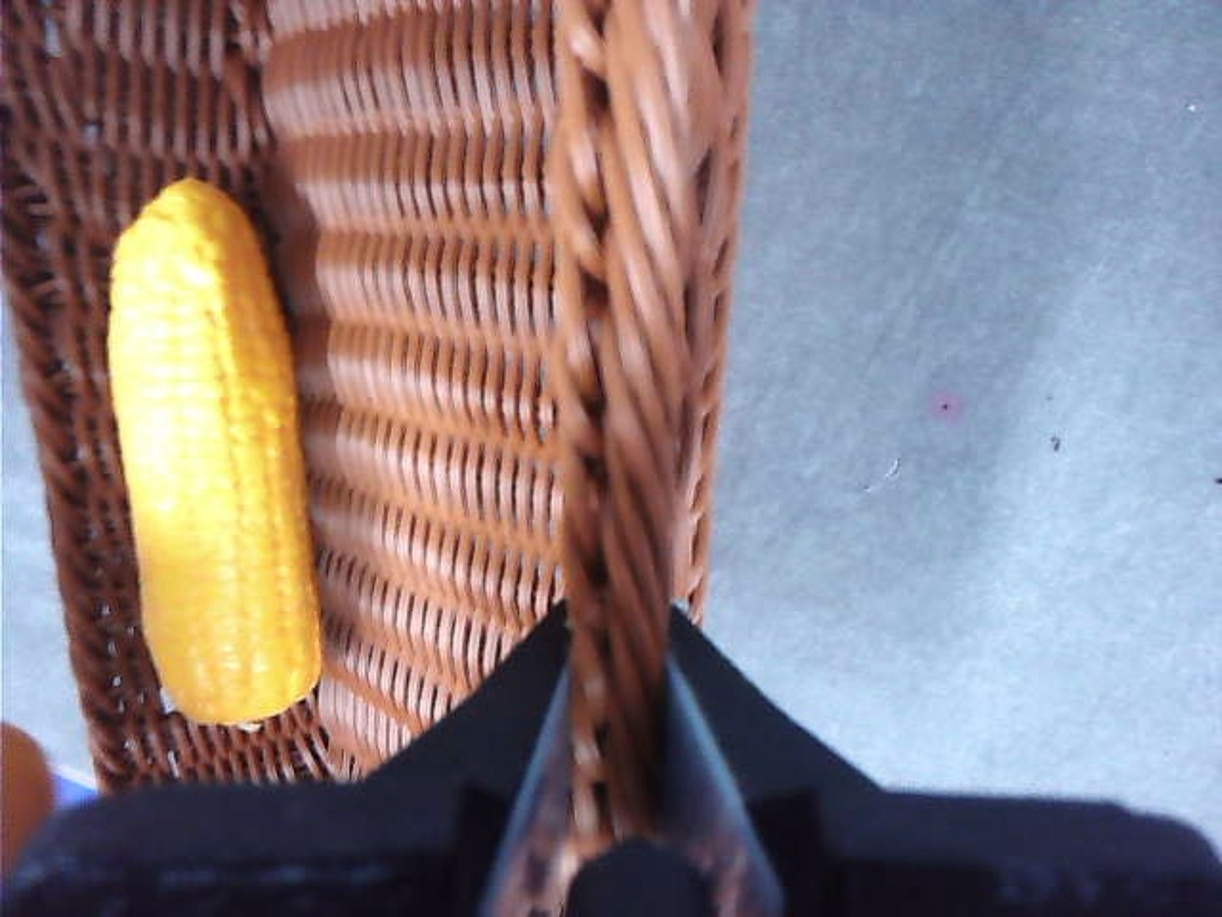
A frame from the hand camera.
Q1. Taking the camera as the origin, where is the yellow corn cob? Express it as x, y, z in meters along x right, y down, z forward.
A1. -0.102, -0.022, 0.209

